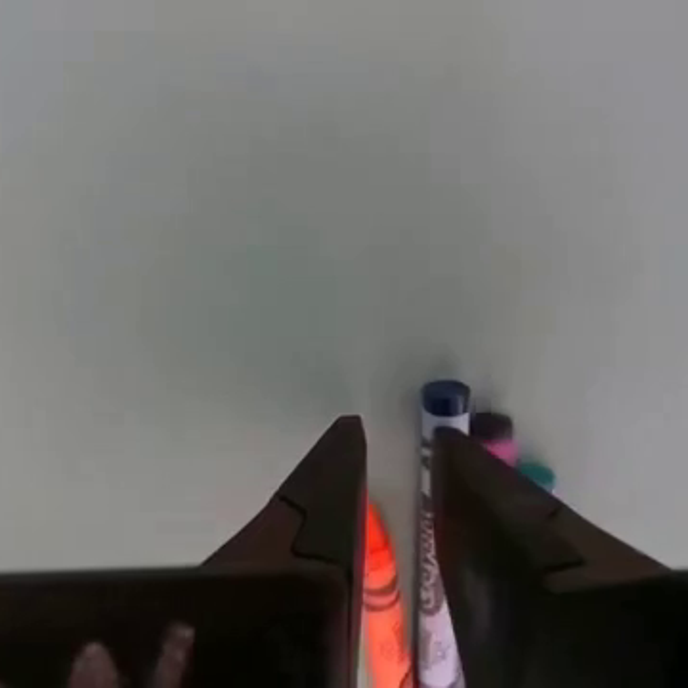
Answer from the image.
* **delta to the orange crayon at (379, 585) (gripper frame):** Left 0.4 cm, down 3.6 cm and forward 0.8 cm
* **forward distance from fingertips along the gripper's axis to the blue crayon at (444, 404):** 0.8 cm
* **gripper lateral delta to the blue crayon at (444, 404):** Right 0.8 cm
